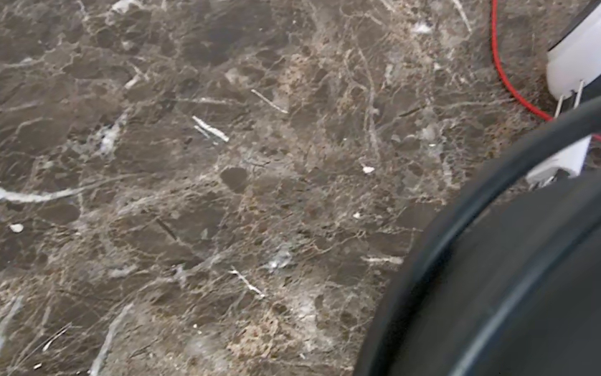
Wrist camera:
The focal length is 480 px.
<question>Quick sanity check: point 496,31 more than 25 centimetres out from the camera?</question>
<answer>yes</answer>
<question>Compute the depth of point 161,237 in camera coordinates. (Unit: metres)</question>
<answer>about 0.293 metres</answer>
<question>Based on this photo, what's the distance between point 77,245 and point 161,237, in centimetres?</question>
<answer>about 4.5 centimetres</answer>
